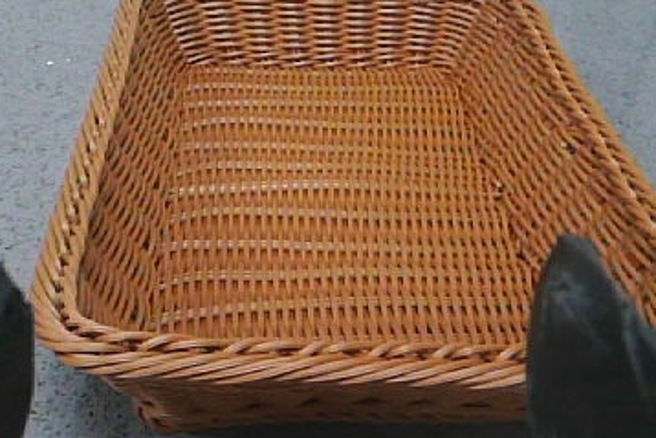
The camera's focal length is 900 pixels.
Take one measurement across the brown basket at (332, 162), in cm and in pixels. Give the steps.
True size ≈ 24.1 cm
Edge pixels: (59, 201), (645, 182)
Size in pixels = √((645 − 59)² + (201 − 182)²) = 586 px
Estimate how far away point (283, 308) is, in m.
0.382
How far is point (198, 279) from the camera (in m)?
0.394
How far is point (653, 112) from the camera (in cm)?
57.5
